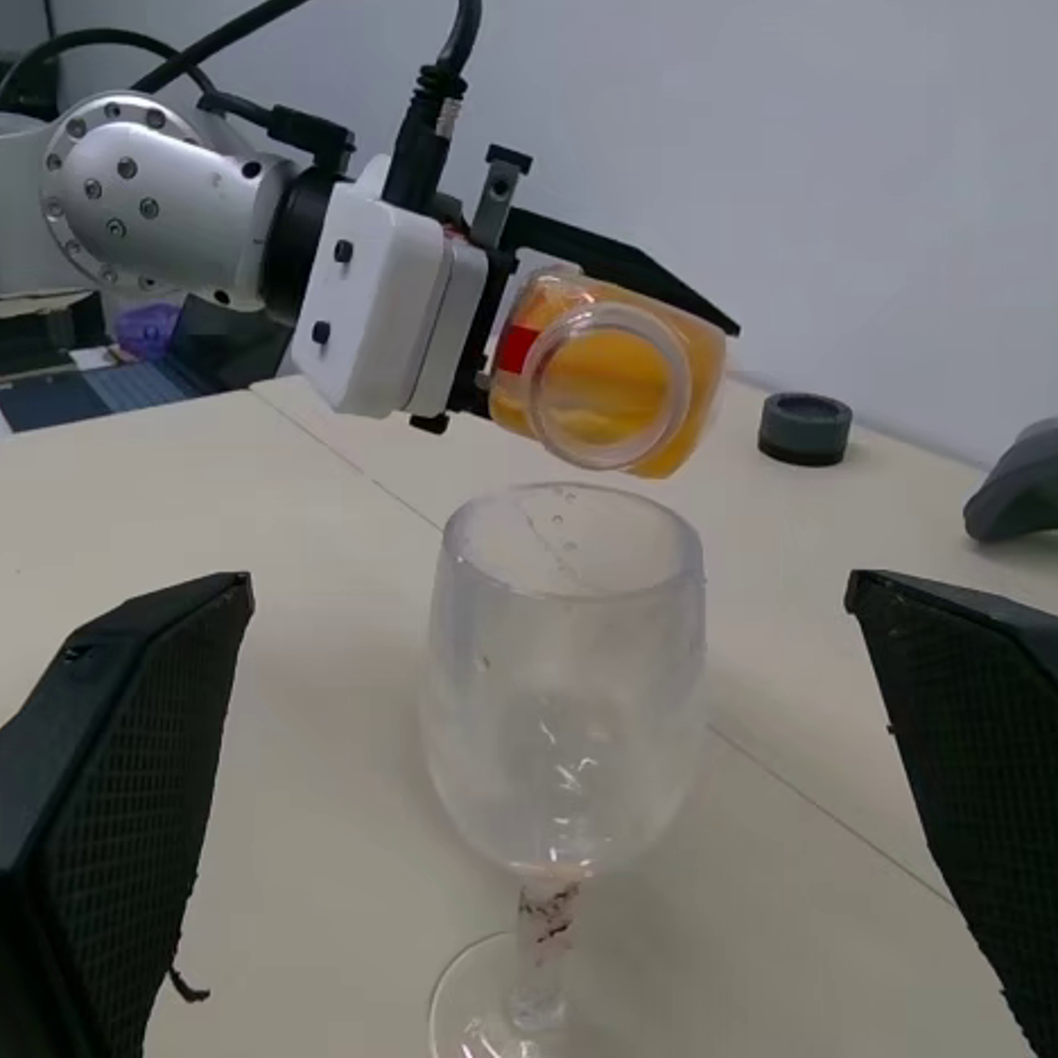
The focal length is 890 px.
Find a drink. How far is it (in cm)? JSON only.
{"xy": [604, 389], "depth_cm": 22.0}
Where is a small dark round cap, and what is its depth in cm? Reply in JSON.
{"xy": [803, 430], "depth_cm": 64.3}
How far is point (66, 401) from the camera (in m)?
1.047
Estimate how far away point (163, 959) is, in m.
0.075
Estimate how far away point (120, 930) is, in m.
0.067
